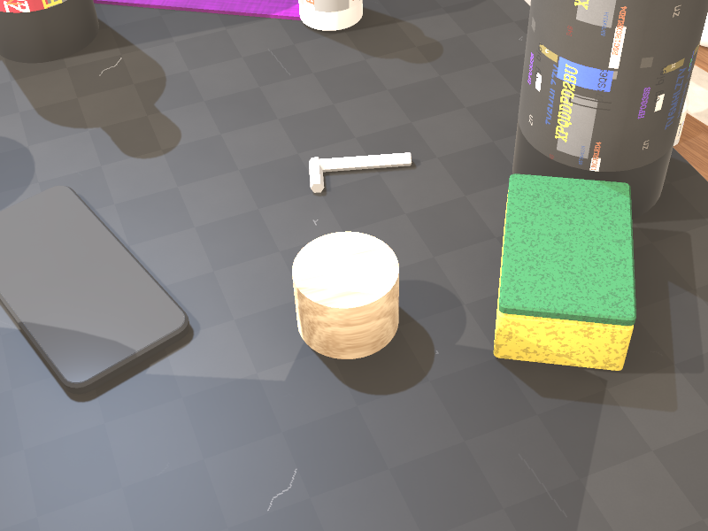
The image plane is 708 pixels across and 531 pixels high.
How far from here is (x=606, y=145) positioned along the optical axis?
518 mm

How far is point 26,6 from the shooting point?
0.66 m

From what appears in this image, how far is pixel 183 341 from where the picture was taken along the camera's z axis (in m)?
0.51

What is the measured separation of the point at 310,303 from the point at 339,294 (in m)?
0.01

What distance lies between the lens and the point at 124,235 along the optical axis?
565mm

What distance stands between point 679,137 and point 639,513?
5.677 feet

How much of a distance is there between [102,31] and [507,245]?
377 millimetres

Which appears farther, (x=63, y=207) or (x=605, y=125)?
(x=63, y=207)

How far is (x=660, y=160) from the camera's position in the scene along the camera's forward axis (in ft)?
1.77

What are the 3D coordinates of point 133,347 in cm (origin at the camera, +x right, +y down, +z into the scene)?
(-11.1, 4.1, 49.6)

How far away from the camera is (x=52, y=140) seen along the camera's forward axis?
24.73 inches

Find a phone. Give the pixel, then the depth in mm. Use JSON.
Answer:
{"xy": [80, 291], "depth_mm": 524}

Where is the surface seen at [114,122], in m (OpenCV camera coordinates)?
(-0.155, -0.092, 0.639)

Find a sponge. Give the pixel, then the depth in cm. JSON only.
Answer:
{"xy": [566, 273], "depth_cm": 47.9}

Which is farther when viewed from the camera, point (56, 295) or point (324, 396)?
point (56, 295)

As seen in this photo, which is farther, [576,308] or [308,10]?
[308,10]

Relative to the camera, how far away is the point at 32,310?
1.691 feet

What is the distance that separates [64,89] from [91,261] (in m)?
0.18

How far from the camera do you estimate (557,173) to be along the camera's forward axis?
1.781ft
